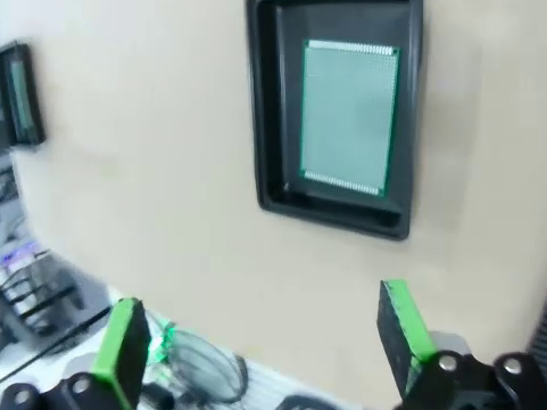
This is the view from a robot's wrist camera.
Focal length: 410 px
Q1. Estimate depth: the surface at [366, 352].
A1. Approx. 16.0 inches

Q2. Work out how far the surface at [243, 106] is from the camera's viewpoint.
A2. Approx. 14.6 inches

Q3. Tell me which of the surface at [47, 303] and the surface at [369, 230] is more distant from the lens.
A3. The surface at [47, 303]

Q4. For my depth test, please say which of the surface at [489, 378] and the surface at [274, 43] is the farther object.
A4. The surface at [274, 43]

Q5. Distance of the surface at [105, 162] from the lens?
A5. Approx. 20.9 inches

